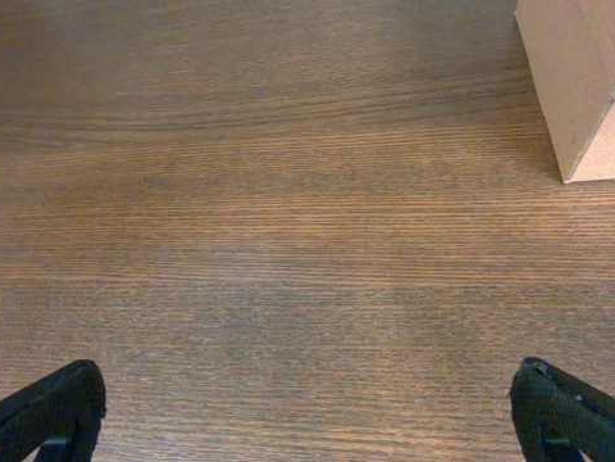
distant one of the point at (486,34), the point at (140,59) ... point at (140,59)
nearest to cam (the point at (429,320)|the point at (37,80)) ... point at (429,320)
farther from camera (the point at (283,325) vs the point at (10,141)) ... point at (10,141)
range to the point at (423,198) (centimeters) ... 22
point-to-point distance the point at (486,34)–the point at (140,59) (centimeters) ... 26
